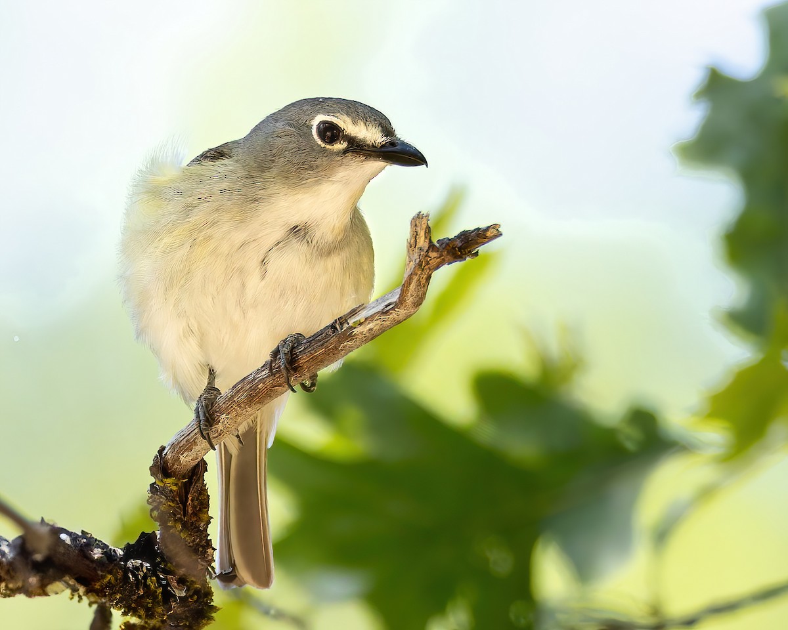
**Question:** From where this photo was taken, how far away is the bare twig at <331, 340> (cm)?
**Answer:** 22.0 cm.

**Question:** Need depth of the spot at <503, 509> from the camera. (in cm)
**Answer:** 29.5 cm.

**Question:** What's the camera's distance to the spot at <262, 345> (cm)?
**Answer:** 27.4 cm.

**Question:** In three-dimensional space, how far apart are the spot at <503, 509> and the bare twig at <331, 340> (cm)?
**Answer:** 9.7 cm.

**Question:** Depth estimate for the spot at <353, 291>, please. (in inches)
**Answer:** 10.7 in.

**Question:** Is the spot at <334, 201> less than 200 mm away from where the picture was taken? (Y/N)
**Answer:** N.

